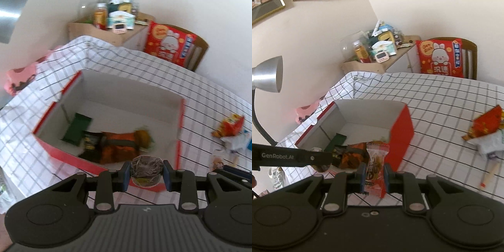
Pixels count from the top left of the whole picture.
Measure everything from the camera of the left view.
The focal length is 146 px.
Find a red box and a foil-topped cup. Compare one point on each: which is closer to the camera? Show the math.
Red box: at (176, 135), depth ≈ 29.0 cm
Foil-topped cup: at (147, 170), depth ≈ 13.5 cm
Comparison: 13.5 < 29.0
Closer to the camera: foil-topped cup
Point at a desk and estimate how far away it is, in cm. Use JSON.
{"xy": [216, 100], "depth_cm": 53.2}
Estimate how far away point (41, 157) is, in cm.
29.1
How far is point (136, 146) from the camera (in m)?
0.312
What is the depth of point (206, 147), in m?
0.403
